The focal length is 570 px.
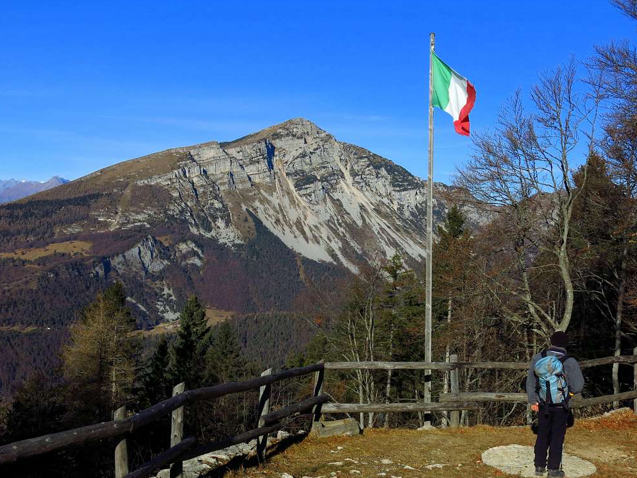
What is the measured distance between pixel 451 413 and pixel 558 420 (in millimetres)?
4736

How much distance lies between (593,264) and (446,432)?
13919 millimetres

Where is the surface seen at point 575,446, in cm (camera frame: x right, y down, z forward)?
(457, 369, 1020)

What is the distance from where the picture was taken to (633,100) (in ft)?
52.4

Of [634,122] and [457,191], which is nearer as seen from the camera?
[634,122]

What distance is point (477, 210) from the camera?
21.2m

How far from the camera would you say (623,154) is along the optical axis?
18.2 m

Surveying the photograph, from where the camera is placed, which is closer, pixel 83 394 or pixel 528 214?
pixel 528 214

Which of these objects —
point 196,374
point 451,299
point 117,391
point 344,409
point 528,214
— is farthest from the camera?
point 196,374

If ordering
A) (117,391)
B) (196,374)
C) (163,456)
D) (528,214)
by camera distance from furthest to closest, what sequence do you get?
(196,374) → (117,391) → (528,214) → (163,456)

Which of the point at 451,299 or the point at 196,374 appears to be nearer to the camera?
the point at 451,299

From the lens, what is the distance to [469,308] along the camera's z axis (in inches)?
949

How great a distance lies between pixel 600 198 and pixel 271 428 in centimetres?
1629

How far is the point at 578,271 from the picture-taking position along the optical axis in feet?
63.5

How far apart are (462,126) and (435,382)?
18.3 meters

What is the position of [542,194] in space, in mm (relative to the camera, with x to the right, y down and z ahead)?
(7688, -1518, 19694)

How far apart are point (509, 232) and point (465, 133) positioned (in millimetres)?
7130

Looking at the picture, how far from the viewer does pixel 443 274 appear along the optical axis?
25315 millimetres

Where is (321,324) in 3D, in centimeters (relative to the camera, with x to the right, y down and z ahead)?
(13, 425, 2860)

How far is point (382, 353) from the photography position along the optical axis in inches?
1214

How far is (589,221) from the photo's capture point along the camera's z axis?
22.1m

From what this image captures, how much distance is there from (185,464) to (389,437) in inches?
168

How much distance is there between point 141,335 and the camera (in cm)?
5106
